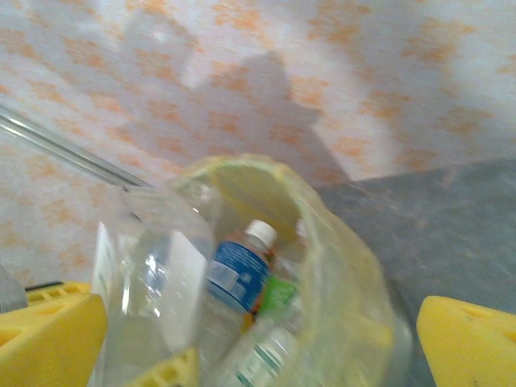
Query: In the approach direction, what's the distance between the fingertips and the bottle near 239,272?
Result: about 6.5 inches
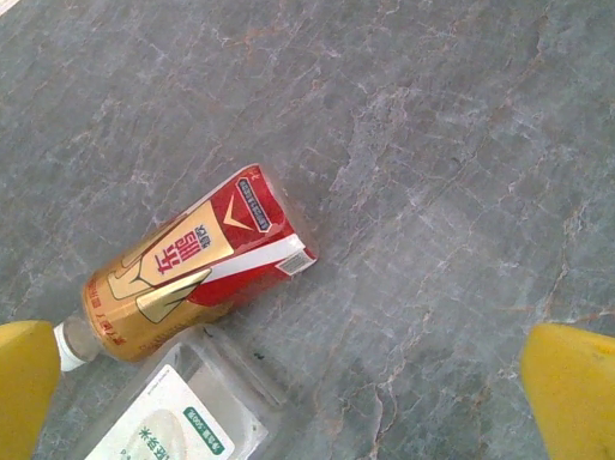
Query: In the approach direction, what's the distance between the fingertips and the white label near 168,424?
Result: about 3.9 inches
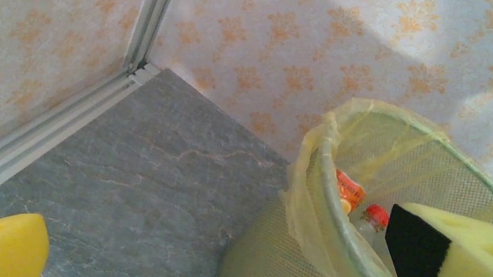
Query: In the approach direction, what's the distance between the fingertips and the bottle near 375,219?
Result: about 10.6 inches
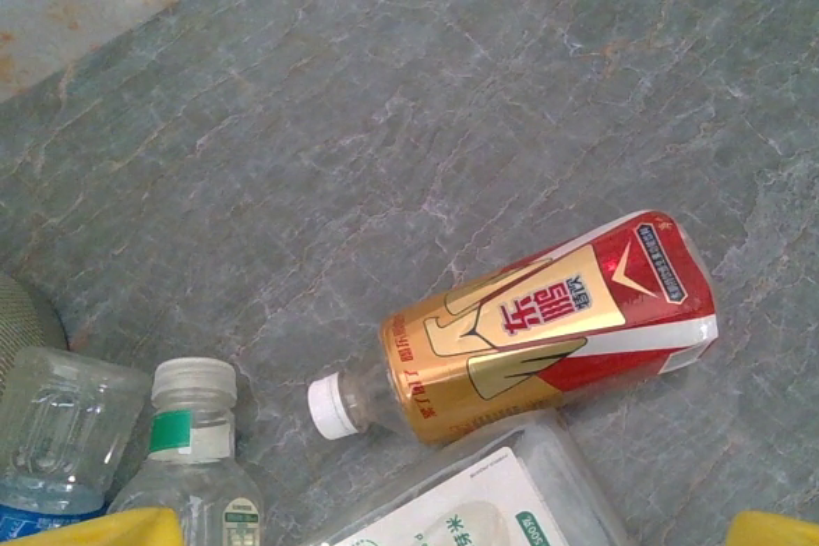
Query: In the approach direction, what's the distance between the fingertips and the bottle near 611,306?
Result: about 5.3 inches
